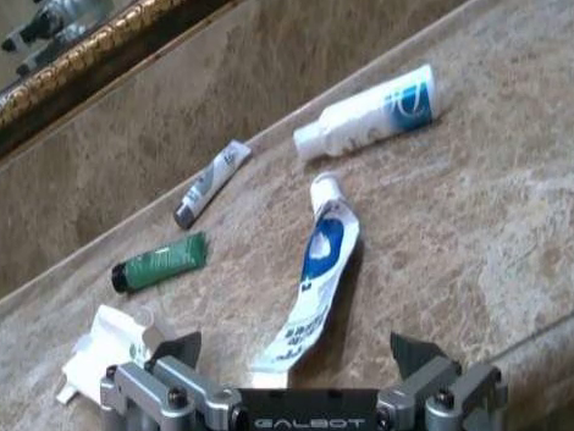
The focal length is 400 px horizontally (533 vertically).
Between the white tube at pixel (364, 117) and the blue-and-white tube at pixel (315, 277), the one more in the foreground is the blue-and-white tube.
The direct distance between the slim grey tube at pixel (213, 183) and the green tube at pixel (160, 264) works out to 10.5 centimetres.
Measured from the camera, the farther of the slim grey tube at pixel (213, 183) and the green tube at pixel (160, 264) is the slim grey tube.
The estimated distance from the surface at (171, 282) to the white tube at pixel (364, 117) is 22.5 centimetres.
